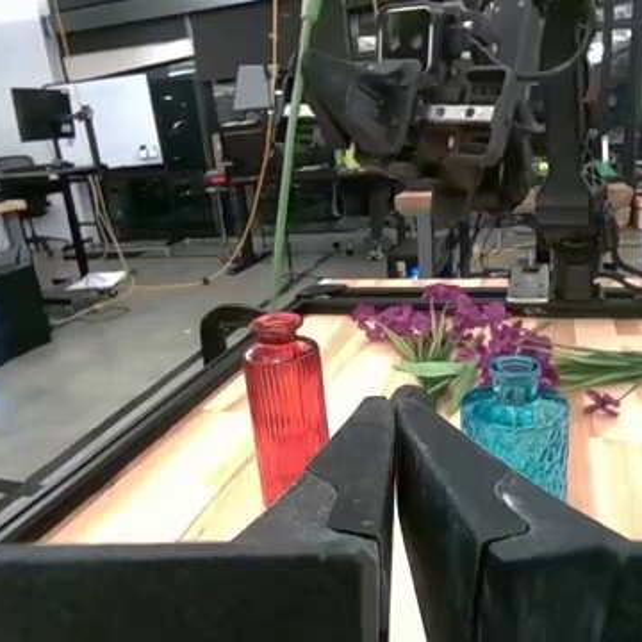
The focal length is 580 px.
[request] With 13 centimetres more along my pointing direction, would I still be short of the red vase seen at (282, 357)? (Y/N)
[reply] Y.
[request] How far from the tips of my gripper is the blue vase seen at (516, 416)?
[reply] 23.9 centimetres.
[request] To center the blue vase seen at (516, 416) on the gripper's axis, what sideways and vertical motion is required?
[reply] Right: 9.1 centimetres, then down: 10.5 centimetres.
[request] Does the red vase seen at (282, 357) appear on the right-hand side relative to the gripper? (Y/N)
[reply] N.
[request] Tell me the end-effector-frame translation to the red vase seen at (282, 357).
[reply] Left: 4.6 centimetres, then down: 8.9 centimetres, then forward: 24.4 centimetres.
